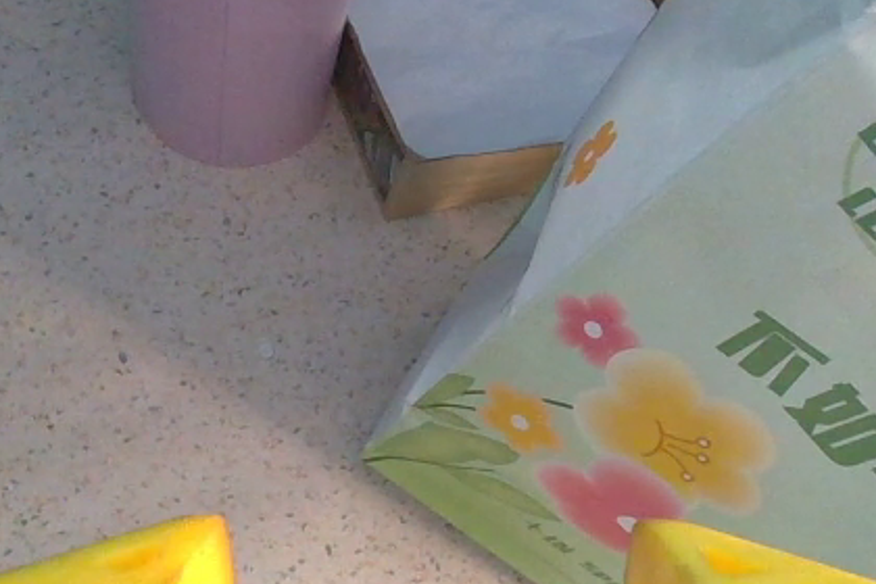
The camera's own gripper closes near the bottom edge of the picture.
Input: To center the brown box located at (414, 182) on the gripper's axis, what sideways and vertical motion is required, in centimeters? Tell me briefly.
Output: Go 0.9 centimeters to the left and 7.4 centimeters down.
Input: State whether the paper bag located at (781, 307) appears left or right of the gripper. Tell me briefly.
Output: Should be right.
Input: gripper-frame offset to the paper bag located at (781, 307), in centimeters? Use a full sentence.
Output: Move the gripper 8.1 centimeters to the right, 2.1 centimeters down and 9.6 centimeters forward.
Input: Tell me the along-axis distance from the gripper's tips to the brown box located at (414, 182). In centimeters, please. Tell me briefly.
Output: Roughly 31.0 centimeters.
